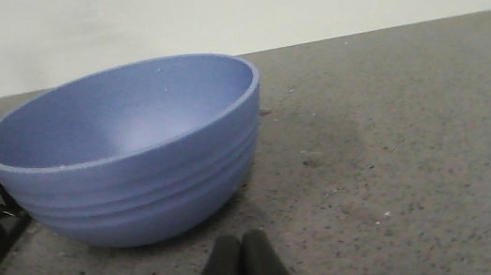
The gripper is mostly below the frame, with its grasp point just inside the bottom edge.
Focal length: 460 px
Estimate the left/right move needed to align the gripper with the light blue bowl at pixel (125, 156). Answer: 1.8 in left
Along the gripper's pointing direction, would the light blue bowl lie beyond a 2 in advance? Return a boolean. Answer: true
